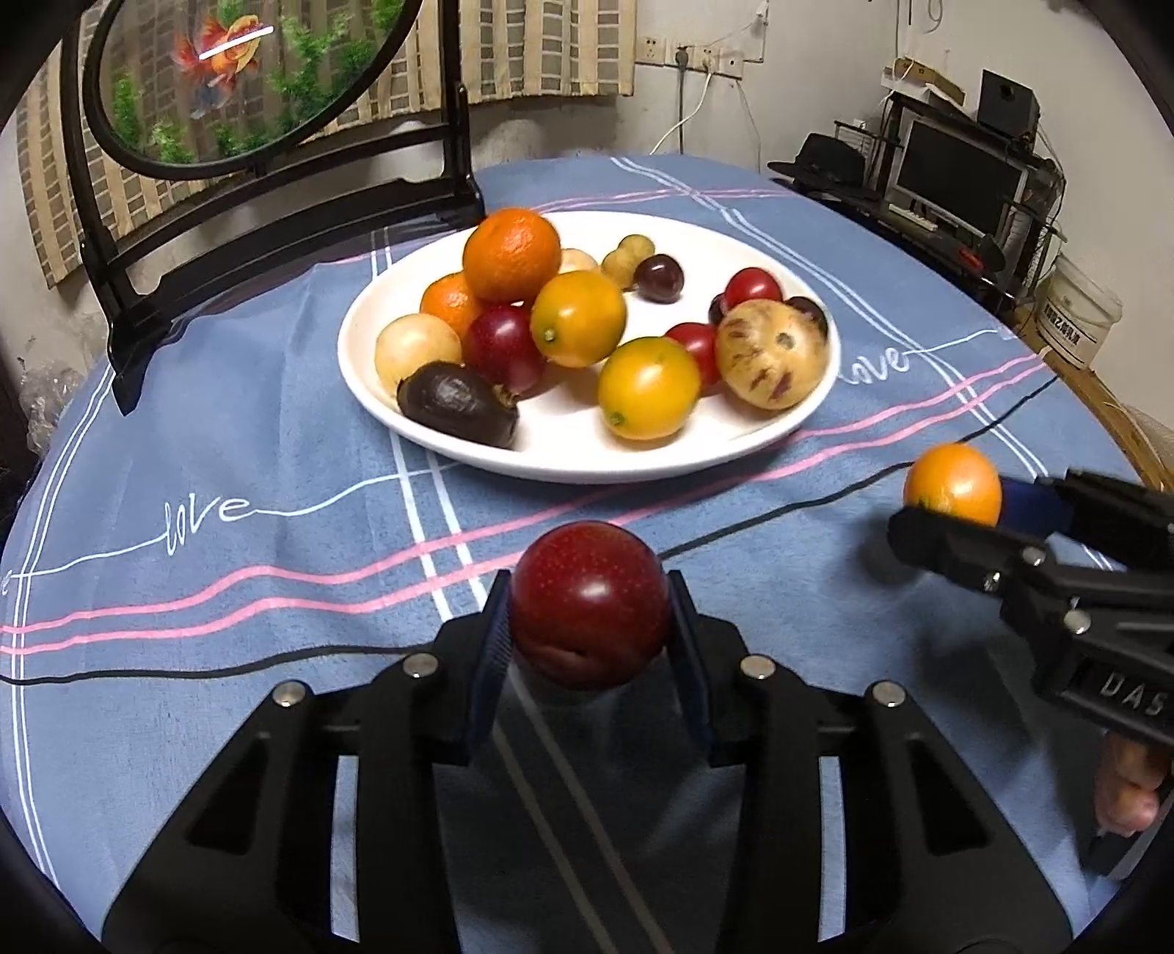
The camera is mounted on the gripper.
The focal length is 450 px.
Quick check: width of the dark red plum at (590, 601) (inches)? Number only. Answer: 1.5
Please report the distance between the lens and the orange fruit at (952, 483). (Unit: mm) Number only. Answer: 100
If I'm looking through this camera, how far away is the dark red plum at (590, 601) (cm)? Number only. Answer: 9.3
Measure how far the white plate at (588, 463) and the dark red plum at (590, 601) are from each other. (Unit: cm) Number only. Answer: 5.1
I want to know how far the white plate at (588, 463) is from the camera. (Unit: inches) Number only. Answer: 5.3
